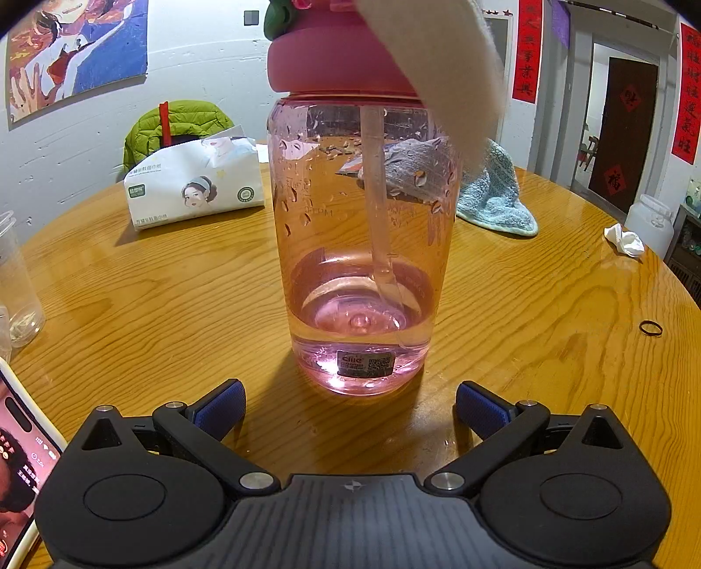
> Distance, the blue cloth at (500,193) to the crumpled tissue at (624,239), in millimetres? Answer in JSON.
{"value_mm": 180}
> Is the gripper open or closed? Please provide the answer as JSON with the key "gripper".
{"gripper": "open"}
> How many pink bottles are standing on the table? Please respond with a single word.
One
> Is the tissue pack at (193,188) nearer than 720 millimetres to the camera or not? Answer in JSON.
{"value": true}
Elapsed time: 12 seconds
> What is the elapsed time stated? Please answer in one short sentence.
The elapsed time is 12 seconds.
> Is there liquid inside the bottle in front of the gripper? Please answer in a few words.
Yes, there is.
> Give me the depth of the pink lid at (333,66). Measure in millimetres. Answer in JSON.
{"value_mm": 65}
